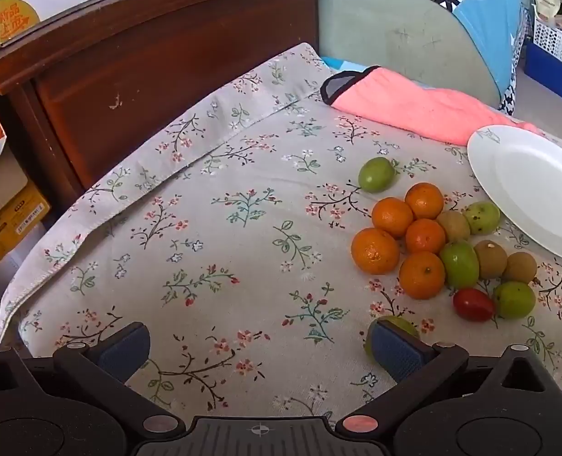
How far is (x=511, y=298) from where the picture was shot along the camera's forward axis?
0.619 feet

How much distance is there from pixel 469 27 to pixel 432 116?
187 millimetres

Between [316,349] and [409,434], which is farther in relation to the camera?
[316,349]

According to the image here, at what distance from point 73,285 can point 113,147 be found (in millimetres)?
144

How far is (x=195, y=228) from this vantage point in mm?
276

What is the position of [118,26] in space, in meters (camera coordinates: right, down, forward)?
(-0.137, -0.177, 0.235)

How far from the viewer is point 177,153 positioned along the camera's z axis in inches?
12.62

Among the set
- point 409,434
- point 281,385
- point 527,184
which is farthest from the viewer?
point 527,184

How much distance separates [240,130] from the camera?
373mm

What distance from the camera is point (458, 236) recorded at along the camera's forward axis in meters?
0.233

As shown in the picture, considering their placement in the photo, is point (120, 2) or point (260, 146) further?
point (260, 146)

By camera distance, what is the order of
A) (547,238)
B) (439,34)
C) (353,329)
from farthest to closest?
1. (439,34)
2. (547,238)
3. (353,329)

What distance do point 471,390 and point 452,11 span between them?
1.620 ft

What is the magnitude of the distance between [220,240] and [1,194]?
0.297m

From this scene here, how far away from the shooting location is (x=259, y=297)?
0.228m

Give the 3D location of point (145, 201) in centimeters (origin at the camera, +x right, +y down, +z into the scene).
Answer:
(-12.7, -2.6, 30.5)

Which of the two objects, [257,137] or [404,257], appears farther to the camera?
[257,137]

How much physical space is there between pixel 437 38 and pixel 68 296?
0.558 m

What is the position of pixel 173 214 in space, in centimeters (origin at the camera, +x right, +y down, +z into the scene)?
(-9.3, -1.2, 28.9)

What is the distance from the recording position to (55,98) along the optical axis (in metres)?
0.232

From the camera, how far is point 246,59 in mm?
399

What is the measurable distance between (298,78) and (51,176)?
341 mm

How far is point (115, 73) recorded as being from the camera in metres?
0.269
